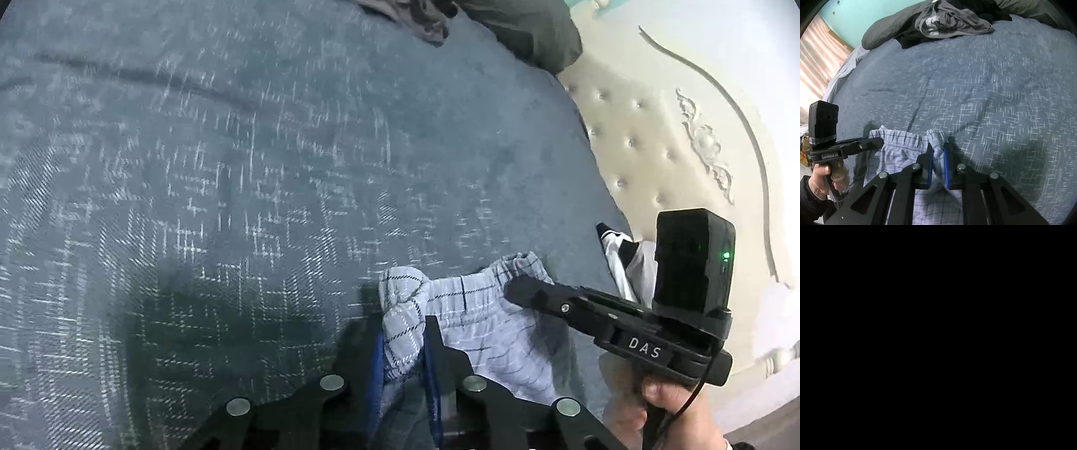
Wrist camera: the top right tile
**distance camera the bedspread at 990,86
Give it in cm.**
approx. 15 cm

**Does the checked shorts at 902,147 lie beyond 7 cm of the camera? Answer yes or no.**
yes

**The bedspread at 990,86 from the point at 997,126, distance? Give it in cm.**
approx. 6 cm

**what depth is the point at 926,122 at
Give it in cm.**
approx. 16 cm

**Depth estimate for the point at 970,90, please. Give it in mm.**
approx. 157 mm

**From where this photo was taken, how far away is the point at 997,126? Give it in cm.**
approx. 12 cm

